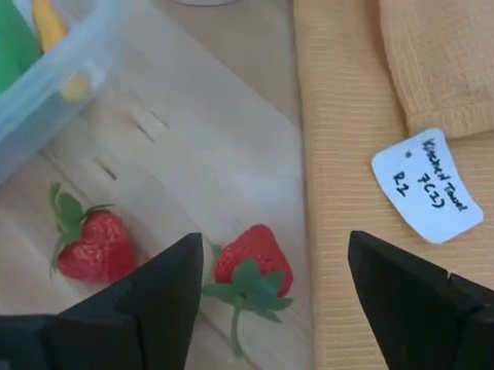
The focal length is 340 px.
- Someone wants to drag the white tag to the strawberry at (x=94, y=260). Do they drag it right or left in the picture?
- left
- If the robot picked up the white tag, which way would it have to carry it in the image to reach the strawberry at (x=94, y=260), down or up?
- down
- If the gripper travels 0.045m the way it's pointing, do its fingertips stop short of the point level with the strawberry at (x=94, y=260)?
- no
